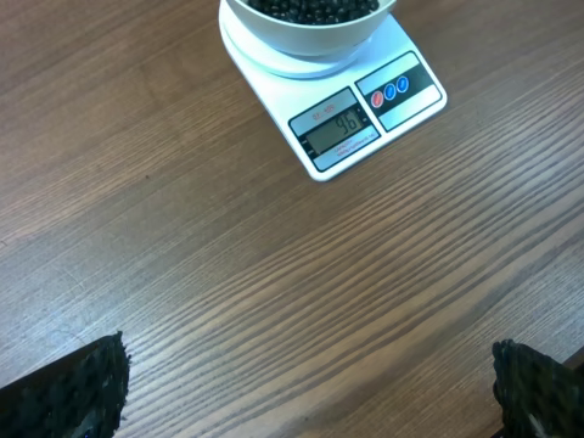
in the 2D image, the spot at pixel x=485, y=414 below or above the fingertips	below
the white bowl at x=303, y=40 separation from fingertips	10.2in
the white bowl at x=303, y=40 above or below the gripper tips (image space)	above
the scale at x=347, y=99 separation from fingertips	11.7in
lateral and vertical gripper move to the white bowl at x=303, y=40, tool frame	left: 0.5in, up: 2.5in
